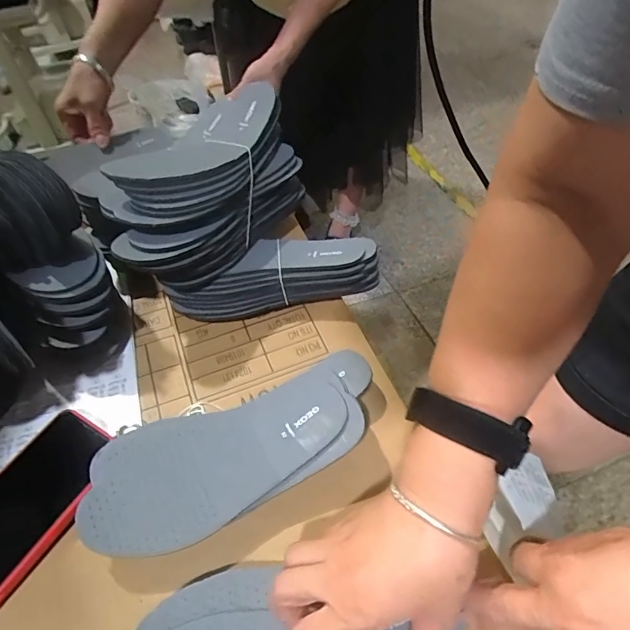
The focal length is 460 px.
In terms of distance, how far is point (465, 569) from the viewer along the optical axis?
0.812 feet

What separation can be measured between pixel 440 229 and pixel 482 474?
1.362 m

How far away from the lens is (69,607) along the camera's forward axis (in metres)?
0.328

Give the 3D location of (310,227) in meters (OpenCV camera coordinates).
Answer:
(-0.012, -0.260, 1.355)

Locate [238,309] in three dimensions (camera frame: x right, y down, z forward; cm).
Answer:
(-8.0, -0.6, 47.7)

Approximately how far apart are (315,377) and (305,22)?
615 millimetres

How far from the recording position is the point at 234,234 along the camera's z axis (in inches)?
18.03

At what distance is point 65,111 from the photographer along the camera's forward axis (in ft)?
2.148

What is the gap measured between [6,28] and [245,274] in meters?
1.984

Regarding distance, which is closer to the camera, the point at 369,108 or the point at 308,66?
the point at 308,66

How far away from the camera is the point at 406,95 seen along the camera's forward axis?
3.878 feet

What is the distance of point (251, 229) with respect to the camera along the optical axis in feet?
1.621

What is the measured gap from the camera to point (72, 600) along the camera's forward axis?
33.1 centimetres

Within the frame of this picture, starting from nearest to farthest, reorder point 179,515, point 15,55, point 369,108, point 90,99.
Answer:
point 179,515 → point 90,99 → point 369,108 → point 15,55

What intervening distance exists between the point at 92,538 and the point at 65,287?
0.667 feet

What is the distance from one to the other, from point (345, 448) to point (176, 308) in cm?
23.7

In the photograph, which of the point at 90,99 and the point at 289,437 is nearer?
the point at 289,437

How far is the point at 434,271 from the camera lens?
137.2 cm

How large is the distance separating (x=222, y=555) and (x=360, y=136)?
1.054 metres

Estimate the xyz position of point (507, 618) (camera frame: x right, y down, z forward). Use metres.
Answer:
(0.108, 0.170, 0.256)

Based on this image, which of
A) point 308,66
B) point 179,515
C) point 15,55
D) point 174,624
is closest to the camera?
point 174,624

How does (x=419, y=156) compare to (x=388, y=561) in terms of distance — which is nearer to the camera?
(x=388, y=561)

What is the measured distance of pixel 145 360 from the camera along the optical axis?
1.516 feet
